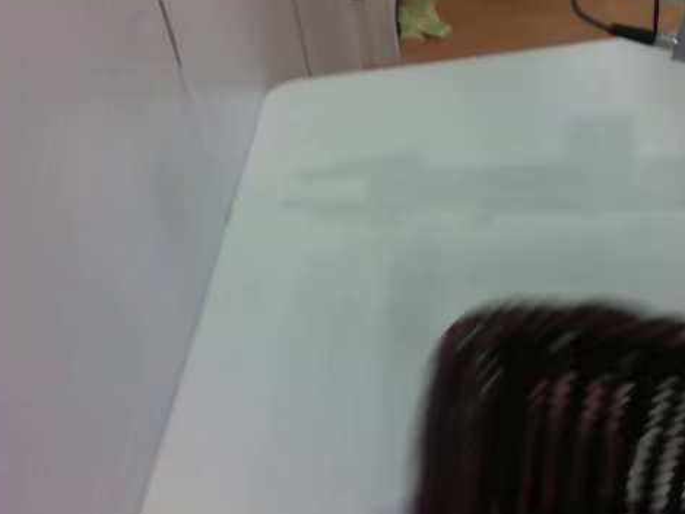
Q1. In this image, which is closer: the spot at pixel column 463, row 102 or the spot at pixel column 523, row 247? Tell me briefly.
A1. The spot at pixel column 523, row 247, by the look of it.

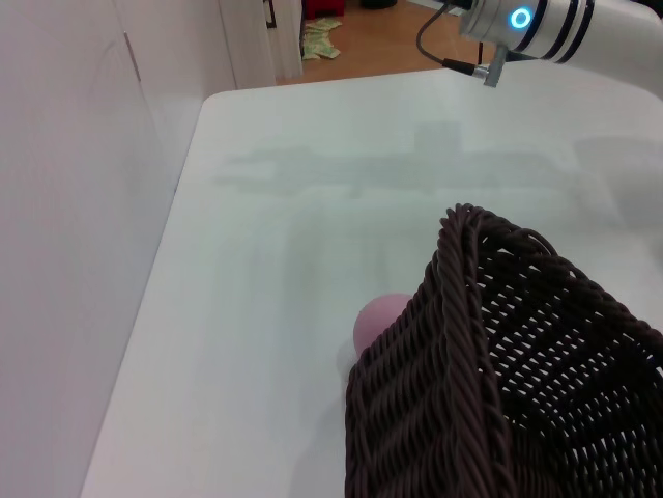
Q2. In this image, which is closer: the peach near column 382, row 316 or the spot at pixel column 227, row 269? Tell me briefly.
A2. The peach near column 382, row 316, by the look of it.

